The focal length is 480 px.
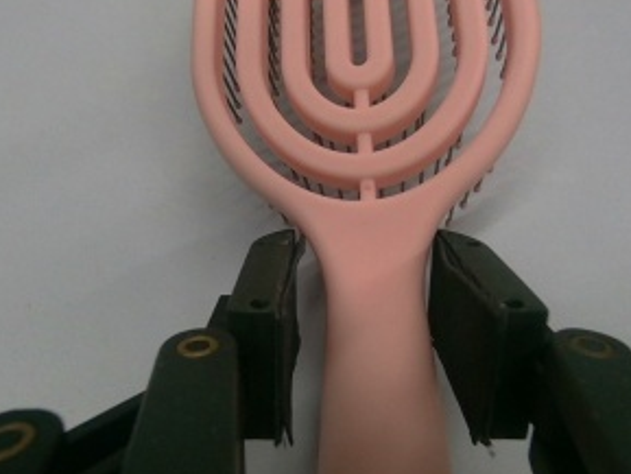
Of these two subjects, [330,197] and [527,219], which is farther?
[527,219]

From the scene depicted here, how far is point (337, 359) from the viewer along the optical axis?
0.255 ft

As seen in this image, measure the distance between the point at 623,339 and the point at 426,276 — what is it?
0.059 metres

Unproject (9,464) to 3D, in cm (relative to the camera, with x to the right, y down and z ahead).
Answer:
(-3.3, 2.5, 5.0)

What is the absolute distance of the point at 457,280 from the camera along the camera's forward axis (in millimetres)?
78

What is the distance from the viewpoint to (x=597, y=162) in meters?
0.128

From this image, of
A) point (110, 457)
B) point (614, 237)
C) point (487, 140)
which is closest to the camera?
point (110, 457)

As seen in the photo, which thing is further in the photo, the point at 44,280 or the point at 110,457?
the point at 44,280

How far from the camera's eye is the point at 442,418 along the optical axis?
7.5 cm

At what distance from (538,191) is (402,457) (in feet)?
0.280

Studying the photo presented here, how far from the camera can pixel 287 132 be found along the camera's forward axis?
0.088m

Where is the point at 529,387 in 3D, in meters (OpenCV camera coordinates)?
(0.032, 0.022, 0.069)

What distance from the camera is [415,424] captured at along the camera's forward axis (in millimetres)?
72

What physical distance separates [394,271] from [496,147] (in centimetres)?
3.1

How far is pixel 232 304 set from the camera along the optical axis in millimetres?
71

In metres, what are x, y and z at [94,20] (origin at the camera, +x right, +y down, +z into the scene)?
(-0.070, -0.069, 0.150)

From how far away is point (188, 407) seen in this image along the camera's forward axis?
0.056 m

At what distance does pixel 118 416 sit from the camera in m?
0.064

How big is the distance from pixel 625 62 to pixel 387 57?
94 millimetres

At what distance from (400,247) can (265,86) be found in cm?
4.1

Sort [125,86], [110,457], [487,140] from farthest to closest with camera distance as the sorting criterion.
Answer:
[125,86]
[487,140]
[110,457]

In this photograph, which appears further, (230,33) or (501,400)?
(230,33)

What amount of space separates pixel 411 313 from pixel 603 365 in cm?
2.9
